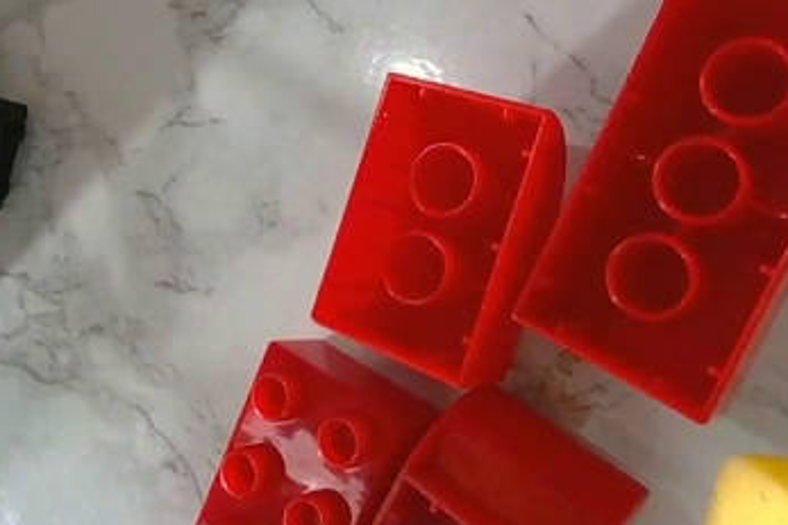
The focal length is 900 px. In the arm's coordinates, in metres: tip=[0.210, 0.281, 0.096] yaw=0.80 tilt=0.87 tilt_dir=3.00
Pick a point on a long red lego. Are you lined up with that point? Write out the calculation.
Long red lego: pixel (759, 78)
Going straight down, the gripper lands at: (497, 452)
Error right in the image ≈ 0.045 m
Error up in the image ≈ 0.055 m
Image right, in the arm's axes = (cos(yaw), sin(yaw)) = (cos(0.80), sin(0.80)) = (0.697, 0.717)
Image up, in the arm's axes = (-sin(yaw), cos(yaw)) = (-0.717, 0.697)
Move = error right × image right + error up × image up = 0.045 × (0.697, 0.717) + 0.055 × (-0.717, 0.697) = (-0.008, 0.071) m
Goal = tip + move = (0.210, 0.281) + (-0.008, 0.071) = (0.202, 0.352) m
Distance to move = √((-0.008)² + 0.071²) = 0.071 m
Lined up (within 0.02 m)? 0.071 ≥ 0.02, so no
